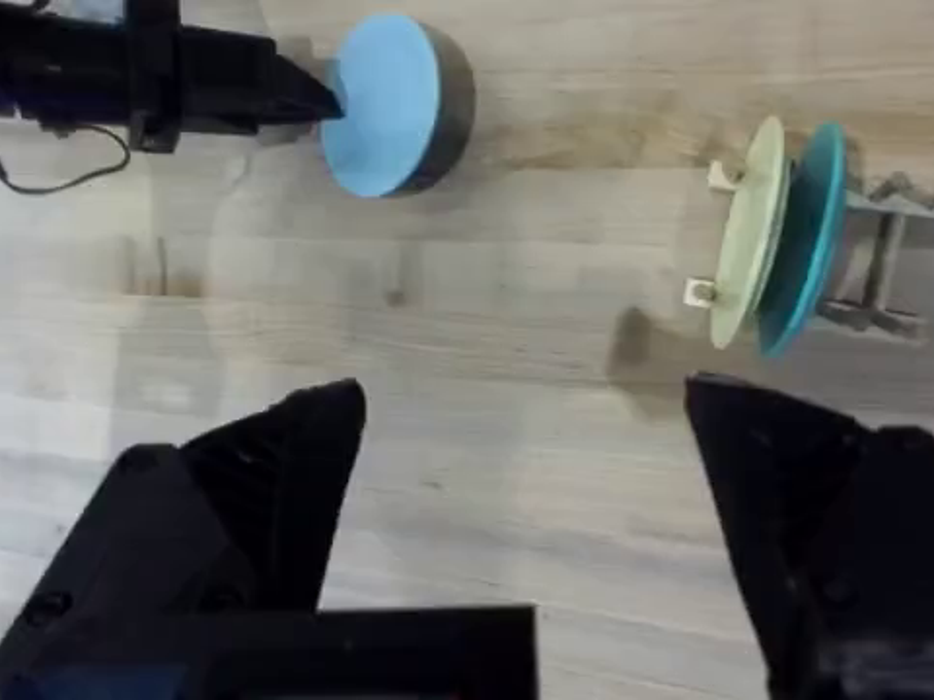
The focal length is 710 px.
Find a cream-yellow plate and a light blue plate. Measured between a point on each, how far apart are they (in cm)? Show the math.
Cream-yellow plate: pixel (755, 214), depth ≈ 32.0 cm
Light blue plate: pixel (816, 191), depth ≈ 30.7 cm
Difference across the image ≈ 2.3 cm
Depth difference = 32.0 - 30.7 = 1.3 cm
Straight-line distance = √(difference across the image² + depth difference²) = √(2.3² + 1.3²) = 2.6 cm
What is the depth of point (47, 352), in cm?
58.9
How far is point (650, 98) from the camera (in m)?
0.423
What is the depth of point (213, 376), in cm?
53.8
